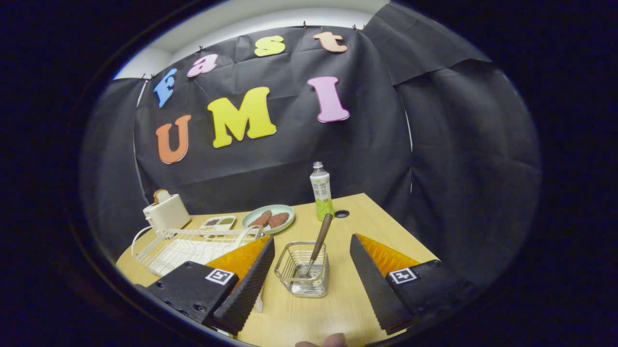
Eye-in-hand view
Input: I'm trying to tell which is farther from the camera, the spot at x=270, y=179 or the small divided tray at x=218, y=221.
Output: In terms of distance to the camera, between the spot at x=270, y=179 and the small divided tray at x=218, y=221 the larger belongs to the spot at x=270, y=179.
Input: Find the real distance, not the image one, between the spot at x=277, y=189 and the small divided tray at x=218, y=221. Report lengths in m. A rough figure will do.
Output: The distance separating the spot at x=277, y=189 and the small divided tray at x=218, y=221 is roughly 0.35 meters.
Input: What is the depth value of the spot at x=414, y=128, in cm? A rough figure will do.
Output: Seen from the camera, the spot at x=414, y=128 lies at a depth of 68 centimeters.
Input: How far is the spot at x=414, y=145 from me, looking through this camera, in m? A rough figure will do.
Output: The distance from the camera to the spot at x=414, y=145 is 0.72 meters.
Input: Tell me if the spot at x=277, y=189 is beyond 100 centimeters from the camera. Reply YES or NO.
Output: NO
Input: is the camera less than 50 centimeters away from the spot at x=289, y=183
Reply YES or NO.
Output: NO
